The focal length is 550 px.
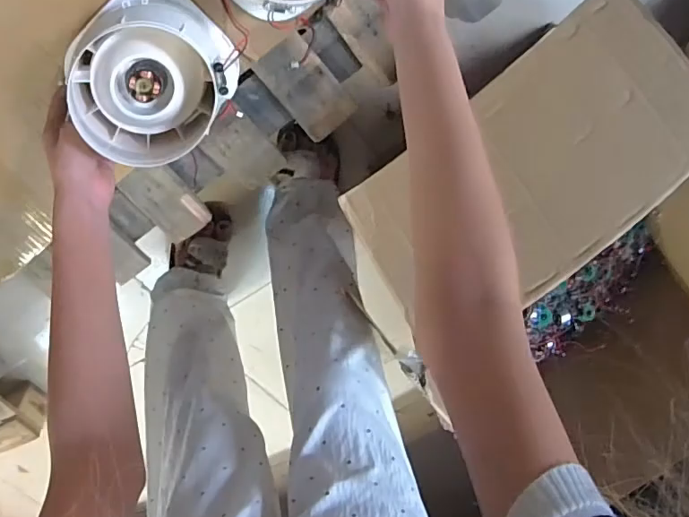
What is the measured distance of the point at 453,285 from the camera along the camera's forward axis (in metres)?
0.320

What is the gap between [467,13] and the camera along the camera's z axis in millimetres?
673

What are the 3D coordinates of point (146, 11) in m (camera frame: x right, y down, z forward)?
(-0.143, -0.186, 0.364)

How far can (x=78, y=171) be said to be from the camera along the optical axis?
40.8 centimetres

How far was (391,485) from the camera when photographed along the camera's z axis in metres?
0.504

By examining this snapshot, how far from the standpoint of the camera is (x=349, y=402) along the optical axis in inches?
21.75

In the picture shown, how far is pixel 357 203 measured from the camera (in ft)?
1.972

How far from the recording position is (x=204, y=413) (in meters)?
0.628

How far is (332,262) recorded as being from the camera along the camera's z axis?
30.91 inches

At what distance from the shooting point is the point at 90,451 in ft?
1.077

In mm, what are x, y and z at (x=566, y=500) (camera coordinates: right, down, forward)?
(105, 108, 217)

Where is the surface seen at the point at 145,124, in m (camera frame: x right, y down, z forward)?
(-0.160, -0.109, 0.417)
